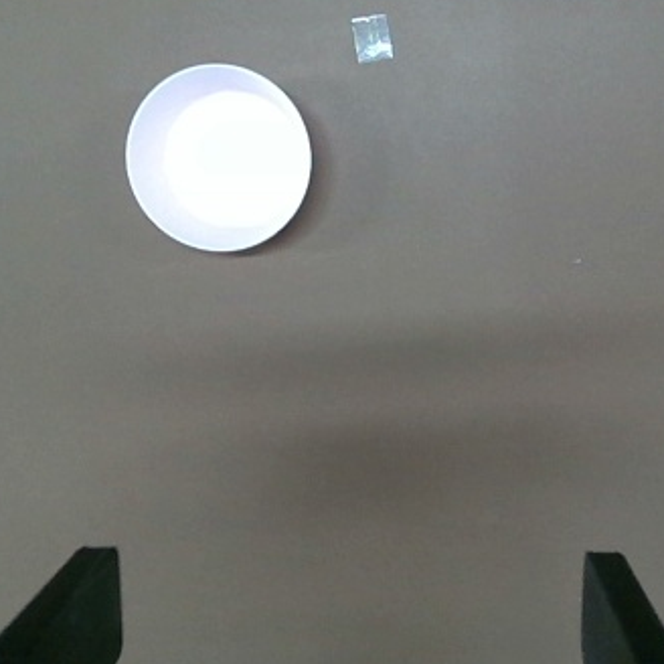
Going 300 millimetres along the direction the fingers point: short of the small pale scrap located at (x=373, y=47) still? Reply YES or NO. YES.
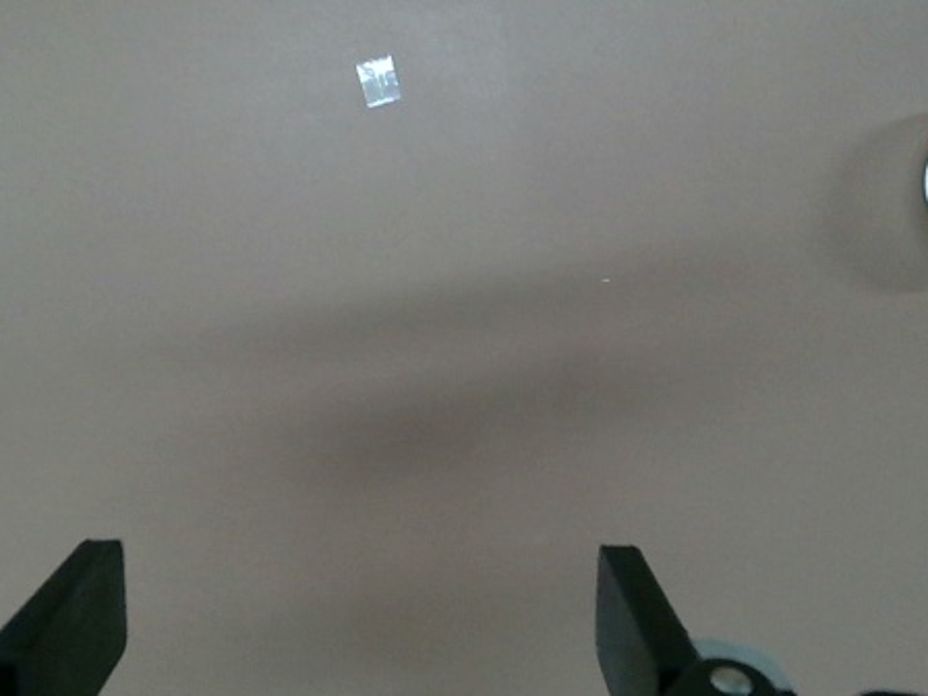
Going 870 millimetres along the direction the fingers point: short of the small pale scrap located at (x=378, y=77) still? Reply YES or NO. NO.
